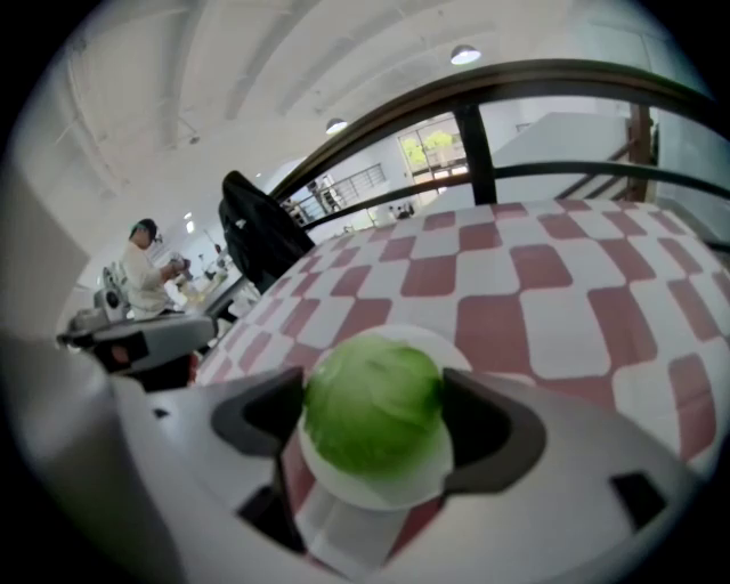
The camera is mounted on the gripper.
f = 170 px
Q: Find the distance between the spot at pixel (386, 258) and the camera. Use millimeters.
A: 301
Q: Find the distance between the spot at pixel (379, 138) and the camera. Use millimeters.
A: 362
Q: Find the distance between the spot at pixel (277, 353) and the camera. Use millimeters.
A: 231
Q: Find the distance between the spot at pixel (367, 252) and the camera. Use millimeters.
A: 353
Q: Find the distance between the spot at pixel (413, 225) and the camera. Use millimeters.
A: 359
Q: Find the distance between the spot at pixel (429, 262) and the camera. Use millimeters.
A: 238
